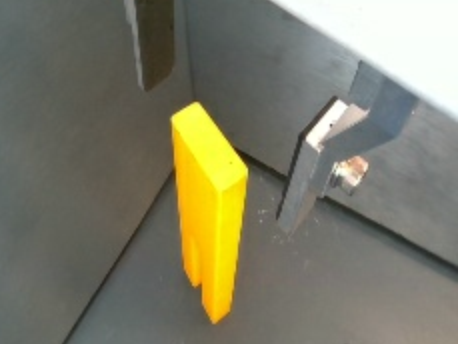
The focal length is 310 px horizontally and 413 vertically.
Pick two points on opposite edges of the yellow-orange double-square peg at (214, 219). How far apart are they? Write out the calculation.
Physical size ≈ 14.6 cm
Edge pixels: (206, 115), (223, 314)
Apparent size = √((223 − 206)² + (314 − 115)²) = 200 px
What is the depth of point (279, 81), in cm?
34.3
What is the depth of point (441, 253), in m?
0.29
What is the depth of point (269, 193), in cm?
34.9
